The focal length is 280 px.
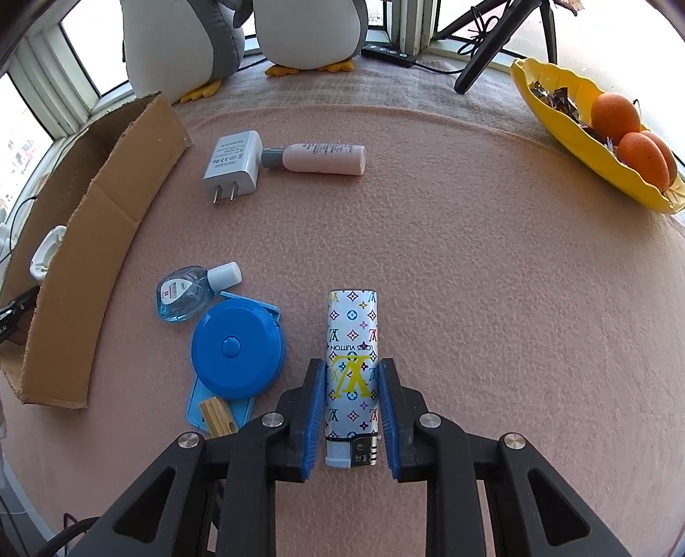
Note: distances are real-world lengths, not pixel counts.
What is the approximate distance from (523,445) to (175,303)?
16.9cm

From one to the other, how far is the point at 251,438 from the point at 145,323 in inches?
5.35

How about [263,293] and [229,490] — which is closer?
[229,490]

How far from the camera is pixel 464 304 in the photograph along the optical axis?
0.141 metres

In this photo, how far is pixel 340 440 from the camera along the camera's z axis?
10.4 centimetres

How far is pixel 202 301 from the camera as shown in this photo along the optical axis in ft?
0.467

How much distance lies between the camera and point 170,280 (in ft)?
0.466

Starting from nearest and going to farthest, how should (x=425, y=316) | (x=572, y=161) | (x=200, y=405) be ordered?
1. (x=200, y=405)
2. (x=425, y=316)
3. (x=572, y=161)

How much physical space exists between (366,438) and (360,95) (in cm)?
27.5

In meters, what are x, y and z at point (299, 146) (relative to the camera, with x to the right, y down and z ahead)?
(-0.029, -0.089, 0.172)

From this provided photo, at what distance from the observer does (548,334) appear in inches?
5.09

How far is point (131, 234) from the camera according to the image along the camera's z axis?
17.0 cm

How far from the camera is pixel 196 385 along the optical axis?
13.0 centimetres

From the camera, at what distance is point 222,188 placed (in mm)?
173

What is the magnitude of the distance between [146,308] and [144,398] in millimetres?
59

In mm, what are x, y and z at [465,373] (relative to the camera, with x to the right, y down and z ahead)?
(63, 48, 127)

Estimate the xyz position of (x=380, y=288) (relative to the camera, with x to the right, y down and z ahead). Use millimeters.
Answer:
(20, 5, 148)

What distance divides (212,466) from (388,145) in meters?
0.214

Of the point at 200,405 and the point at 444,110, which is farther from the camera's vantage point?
the point at 444,110

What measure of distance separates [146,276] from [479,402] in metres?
0.224

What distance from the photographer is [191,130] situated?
8.97 inches

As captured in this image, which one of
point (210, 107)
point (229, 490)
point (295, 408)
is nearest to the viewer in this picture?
point (229, 490)

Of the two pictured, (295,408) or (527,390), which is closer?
(295,408)
